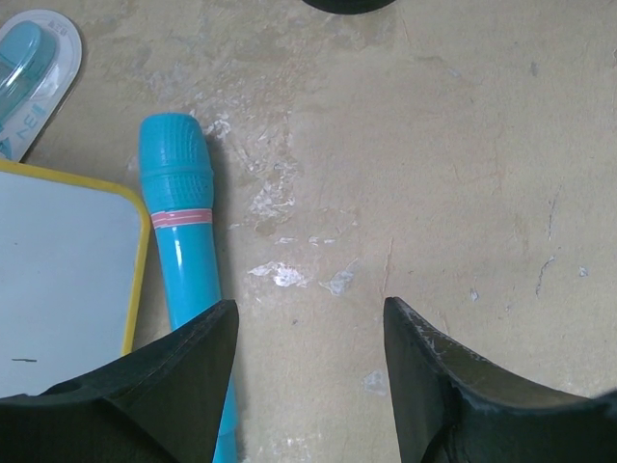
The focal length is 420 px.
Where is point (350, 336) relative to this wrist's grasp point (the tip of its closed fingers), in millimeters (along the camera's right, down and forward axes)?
(27, 43, 124)

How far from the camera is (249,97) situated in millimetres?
294

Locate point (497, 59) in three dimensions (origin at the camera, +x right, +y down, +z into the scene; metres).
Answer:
(0.128, -0.116, 0.272)

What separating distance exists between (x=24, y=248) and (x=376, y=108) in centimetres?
22.3

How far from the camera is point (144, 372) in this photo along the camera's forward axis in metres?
0.081

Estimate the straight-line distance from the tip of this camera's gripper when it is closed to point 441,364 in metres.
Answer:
0.068

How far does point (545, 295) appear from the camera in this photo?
0.843 ft

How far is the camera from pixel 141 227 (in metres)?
0.268

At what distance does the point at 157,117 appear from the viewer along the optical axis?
0.257 metres

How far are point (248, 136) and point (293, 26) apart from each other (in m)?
0.084

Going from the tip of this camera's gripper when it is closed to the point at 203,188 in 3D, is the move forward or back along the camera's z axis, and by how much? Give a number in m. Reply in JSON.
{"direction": "forward", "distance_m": 0.114}

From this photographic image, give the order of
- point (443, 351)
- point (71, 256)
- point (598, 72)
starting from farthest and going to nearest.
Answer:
point (598, 72) → point (71, 256) → point (443, 351)

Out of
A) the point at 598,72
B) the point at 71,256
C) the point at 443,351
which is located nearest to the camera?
the point at 443,351

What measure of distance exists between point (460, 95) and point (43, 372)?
0.303 meters

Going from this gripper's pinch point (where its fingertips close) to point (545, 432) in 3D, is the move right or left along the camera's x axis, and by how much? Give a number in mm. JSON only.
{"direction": "right", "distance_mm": 25}

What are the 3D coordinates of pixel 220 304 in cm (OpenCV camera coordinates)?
(-2.8, 2.3, 13.4)

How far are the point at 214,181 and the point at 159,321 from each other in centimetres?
10.3

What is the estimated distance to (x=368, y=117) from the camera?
0.922ft

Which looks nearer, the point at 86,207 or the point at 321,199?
the point at 86,207

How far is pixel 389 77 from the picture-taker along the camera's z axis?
0.922 ft

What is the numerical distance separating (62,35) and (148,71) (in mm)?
72

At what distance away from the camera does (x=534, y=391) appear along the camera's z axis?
70mm

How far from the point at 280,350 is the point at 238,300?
0.044 m

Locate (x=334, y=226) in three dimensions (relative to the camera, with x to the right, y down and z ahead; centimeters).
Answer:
(1.8, -0.4, 27.9)

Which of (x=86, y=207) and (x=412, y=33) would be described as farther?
(x=412, y=33)

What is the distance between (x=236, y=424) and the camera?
278 mm

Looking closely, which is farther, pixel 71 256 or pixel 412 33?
pixel 412 33
